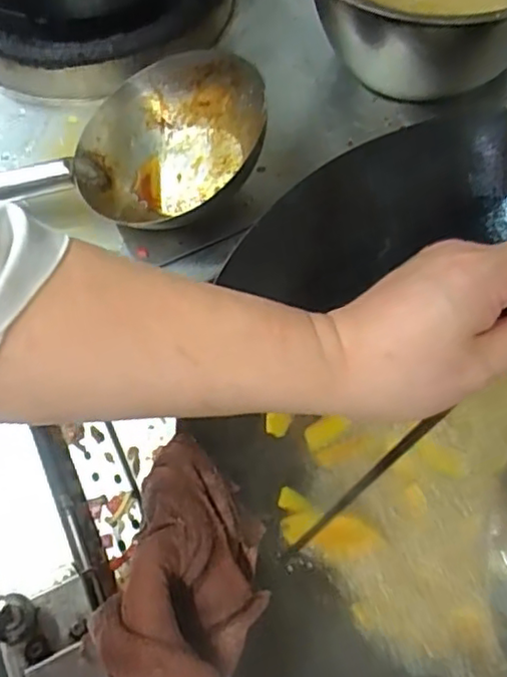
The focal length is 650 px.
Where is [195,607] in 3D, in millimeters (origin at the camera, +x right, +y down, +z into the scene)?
(-31, 145, 361)

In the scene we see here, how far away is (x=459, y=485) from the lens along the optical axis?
19.25 inches

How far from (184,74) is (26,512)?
944mm

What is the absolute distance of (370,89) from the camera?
72.3 centimetres

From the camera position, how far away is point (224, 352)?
29.0 centimetres

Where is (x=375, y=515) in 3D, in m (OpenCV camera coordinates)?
(0.086, 0.125, 0.467)

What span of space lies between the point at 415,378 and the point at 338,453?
0.732ft

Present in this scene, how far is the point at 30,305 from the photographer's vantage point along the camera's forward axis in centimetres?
26.3

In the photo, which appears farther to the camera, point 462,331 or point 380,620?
point 380,620

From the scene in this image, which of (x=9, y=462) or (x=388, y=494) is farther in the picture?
(x=9, y=462)

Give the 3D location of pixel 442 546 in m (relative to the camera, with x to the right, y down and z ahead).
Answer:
(0.136, 0.148, 0.473)

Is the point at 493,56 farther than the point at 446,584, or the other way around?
the point at 493,56

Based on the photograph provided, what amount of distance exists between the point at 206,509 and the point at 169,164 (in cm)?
42.2

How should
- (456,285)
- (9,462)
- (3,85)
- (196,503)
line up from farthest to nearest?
(9,462)
(3,85)
(196,503)
(456,285)

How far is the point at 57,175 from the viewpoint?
644 millimetres

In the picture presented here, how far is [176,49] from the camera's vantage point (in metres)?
0.698

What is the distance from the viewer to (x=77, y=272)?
0.278 m

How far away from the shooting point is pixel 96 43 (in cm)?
70.7

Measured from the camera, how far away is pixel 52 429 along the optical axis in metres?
0.593

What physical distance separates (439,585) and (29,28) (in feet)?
2.211

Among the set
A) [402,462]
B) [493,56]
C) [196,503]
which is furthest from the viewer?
[493,56]

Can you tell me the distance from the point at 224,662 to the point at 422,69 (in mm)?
585

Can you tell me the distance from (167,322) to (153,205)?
0.411 m
